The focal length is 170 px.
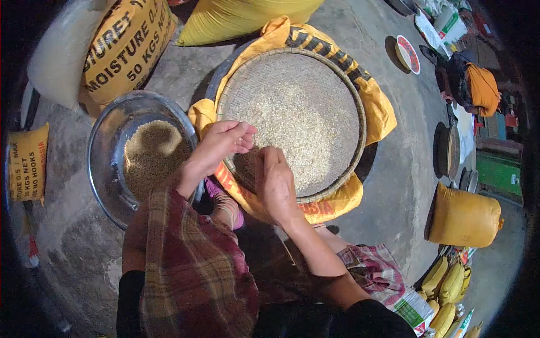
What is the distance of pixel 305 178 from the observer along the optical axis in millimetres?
435

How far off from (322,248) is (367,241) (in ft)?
1.93

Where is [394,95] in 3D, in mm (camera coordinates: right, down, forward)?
(597, -372, 609)

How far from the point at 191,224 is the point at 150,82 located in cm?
51.6

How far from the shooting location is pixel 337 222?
0.64 m

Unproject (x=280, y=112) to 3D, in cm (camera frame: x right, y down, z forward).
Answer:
(2.2, -14.4, 39.4)

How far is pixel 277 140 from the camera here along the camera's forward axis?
1.203 ft

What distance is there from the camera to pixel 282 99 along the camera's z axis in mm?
397

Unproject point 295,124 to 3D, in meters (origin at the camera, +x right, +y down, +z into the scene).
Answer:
(0.059, -0.116, 0.397)

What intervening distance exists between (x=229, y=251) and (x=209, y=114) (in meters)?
0.26

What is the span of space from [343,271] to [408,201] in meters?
0.78

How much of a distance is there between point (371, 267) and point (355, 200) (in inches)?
7.42

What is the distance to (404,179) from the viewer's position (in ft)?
2.33

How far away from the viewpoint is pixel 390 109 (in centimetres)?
39.9

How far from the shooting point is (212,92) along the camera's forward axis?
1.026ft

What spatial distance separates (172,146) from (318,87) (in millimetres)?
438

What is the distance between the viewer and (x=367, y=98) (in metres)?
0.41

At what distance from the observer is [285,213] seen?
0.28 meters
